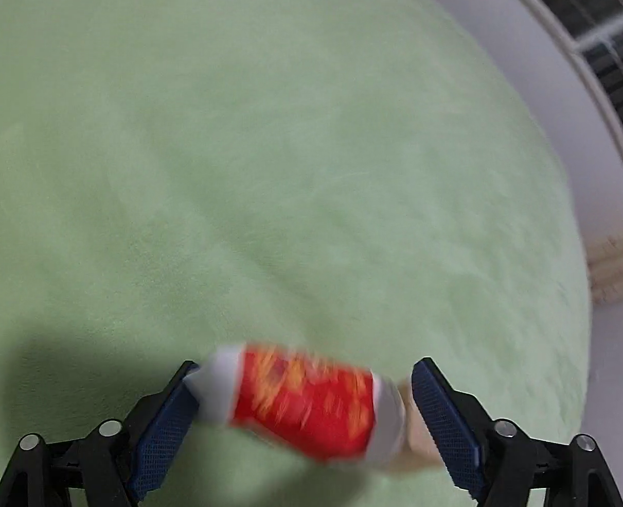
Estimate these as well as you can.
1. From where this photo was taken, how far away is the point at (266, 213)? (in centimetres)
16cm
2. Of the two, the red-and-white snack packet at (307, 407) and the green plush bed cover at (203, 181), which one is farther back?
The green plush bed cover
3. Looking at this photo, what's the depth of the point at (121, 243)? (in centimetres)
12cm
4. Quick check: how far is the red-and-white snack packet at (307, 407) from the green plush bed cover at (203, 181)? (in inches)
5in
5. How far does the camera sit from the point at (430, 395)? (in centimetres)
9cm
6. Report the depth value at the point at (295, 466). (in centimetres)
12cm
